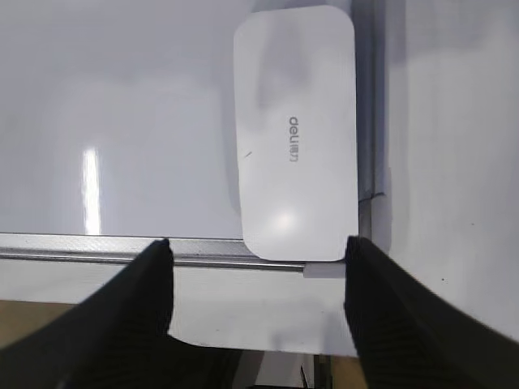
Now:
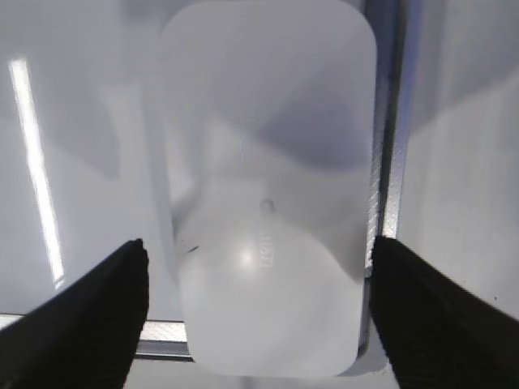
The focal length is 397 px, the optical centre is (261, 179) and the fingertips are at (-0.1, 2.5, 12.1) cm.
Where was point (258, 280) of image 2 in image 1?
[289, 172]
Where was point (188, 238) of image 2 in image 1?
[245, 147]
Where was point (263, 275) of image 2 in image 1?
[292, 168]
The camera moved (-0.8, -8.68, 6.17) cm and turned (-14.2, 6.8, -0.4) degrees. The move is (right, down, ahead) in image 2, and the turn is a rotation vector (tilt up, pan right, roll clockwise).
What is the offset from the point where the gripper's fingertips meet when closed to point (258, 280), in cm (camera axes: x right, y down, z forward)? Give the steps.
Same point in image 1: (289, 172)
Lens distortion: small
With the camera's turn undone = (289, 172) rotated by (14.2, -6.8, 0.4) degrees = (242, 71)
Shift in y = 71 - 280 = -209 px
Pixels from centre = 71 - 179 = -108 px
Depth = (focal length · move down - pixels from centre · move ahead) / shift = (397 · (-8.68) - (-108) · 6.17) / (-209) = (-3445.96 - (-666.36)) / (-209) = -2779.6 / (-209) = 13.3 cm
Right of the camera = (x - centre x) · depth / focal length = (258 - 261) · 13.3 / 397 = -0.1 cm
Down from the camera = (y - centre y) · depth / focal length = (280 - 179) · 13.3 / 397 = 3.4 cm
From the fingertips = (right, down, depth) - fingertips = (-0.1, 3.4, 13.3) - (-0.1, 2.5, 12.1) = (0.0, 0.9, 1.2) cm
Between the fingers? maybe
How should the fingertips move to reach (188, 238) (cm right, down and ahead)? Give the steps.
Same point in image 1: (245, 147)
Lens distortion: small
With the camera's turn undone = (245, 147) rotated by (14.2, -6.8, 0.4) degrees = (196, 42)
Shift in y = 42 - 238 = -196 px
Pixels from centre = 42 - 179 = -137 px
Depth = (focal length · move down - pixels from centre · move ahead) / shift = (397 · (-8.68) - (-137) · 6.17) / (-196) = (-3445.96 - (-845.29)) / (-196) = -2600.67 / (-196) = 13.3 cm
Right of the camera = (x - centre x) · depth / focal length = (188 - 261) · 13.3 / 397 = -2.4 cm
Down from the camera = (y - centre y) · depth / focal length = (238 - 179) · 13.3 / 397 = 2.0 cm
From the fingertips = (right, down, depth) - fingertips = (-2.4, 2.0, 13.3) - (-0.1, 2.5, 12.1) = (-2.3, -0.5, 1.2) cm
Between the fingers? maybe
